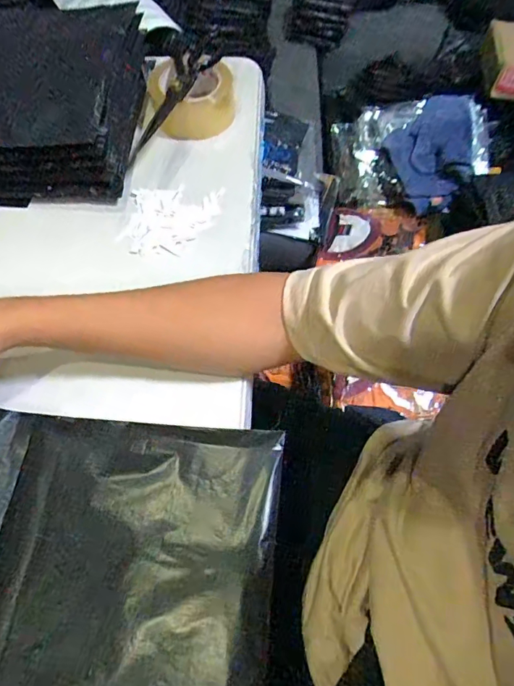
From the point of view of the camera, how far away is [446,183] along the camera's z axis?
0.955 metres

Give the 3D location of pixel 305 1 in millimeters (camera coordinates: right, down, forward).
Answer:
(134, -934, 1236)

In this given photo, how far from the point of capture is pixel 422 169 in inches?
37.89

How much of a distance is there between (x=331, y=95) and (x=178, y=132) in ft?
3.336

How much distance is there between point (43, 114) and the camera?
1.613ft

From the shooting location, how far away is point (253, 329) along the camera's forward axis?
39.7cm

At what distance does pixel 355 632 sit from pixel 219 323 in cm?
31.1

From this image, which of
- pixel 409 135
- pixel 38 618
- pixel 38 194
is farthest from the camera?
pixel 409 135

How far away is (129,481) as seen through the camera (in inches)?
15.45

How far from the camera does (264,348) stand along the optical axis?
404 millimetres

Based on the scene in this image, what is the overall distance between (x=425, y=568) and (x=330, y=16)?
140.3cm

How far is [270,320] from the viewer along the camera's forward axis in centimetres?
39.5

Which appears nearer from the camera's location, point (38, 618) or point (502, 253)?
point (502, 253)

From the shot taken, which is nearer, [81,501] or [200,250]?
[81,501]

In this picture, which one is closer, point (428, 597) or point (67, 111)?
point (428, 597)

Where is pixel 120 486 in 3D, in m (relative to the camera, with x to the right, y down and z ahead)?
(-0.117, 0.123, 0.391)

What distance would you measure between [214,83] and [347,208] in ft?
1.571

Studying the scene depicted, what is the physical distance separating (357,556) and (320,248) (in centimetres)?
68.0

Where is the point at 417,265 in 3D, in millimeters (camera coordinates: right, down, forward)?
(118, -57, 336)

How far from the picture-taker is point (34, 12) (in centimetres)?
50.5

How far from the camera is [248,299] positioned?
401 millimetres

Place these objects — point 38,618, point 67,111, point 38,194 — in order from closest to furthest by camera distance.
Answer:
point 38,618 < point 67,111 < point 38,194

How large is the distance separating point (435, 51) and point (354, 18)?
0.257 meters
